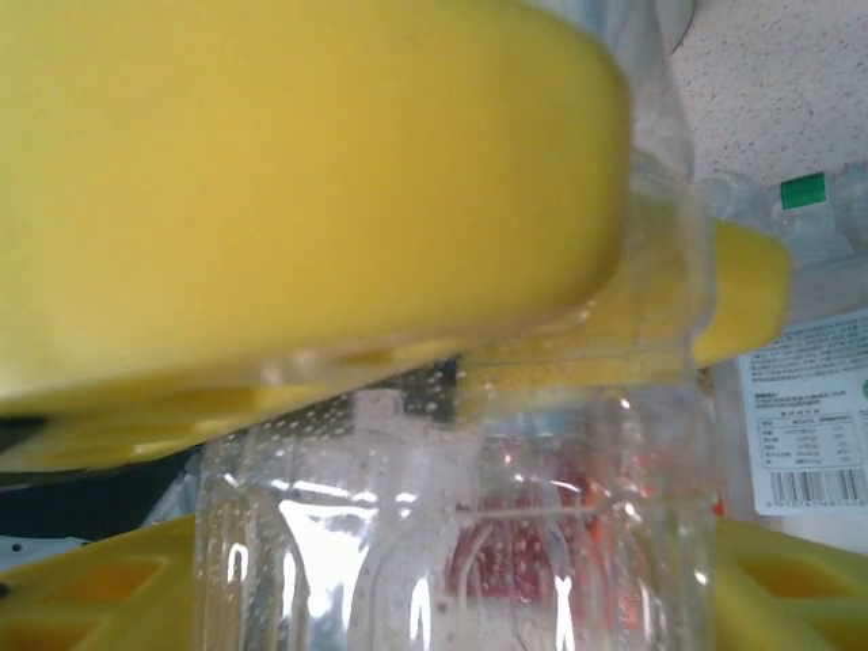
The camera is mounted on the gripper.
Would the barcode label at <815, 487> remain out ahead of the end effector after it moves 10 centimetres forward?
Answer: no
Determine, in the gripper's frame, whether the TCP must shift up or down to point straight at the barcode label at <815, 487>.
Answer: down
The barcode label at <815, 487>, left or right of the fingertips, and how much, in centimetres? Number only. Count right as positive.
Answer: 13.9
